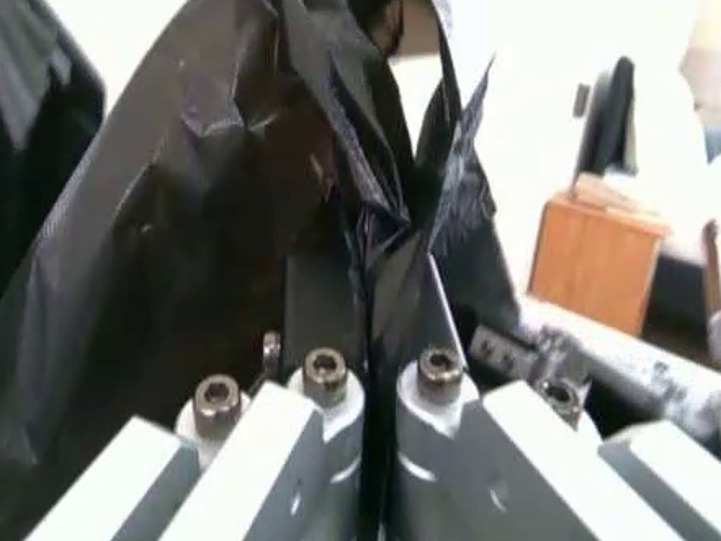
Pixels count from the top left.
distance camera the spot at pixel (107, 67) Its depth is about 0.422 m.
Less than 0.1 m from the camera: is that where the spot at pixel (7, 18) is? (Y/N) N
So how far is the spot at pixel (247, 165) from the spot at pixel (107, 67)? Around 0.364 m, point to point.
